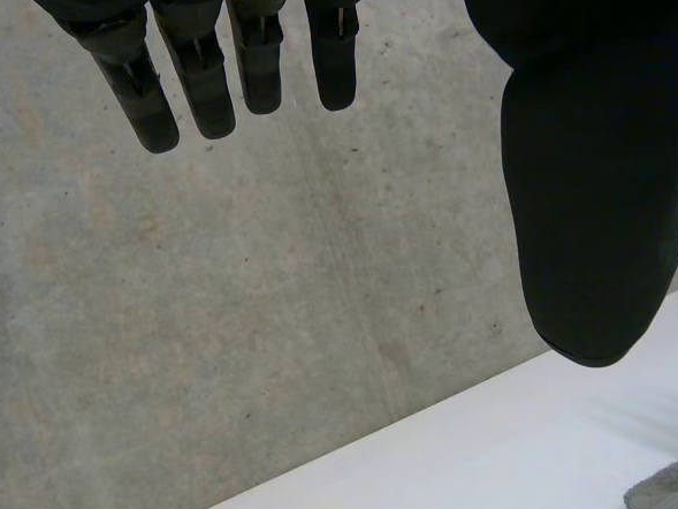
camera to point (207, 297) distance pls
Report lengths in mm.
~656 mm.
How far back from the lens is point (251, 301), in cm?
~67.0 cm.
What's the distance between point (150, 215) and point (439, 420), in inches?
~20.4 in.
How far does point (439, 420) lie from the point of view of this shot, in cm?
~67.4 cm.
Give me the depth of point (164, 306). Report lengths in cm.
~64.3 cm.
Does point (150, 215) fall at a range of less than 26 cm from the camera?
No.
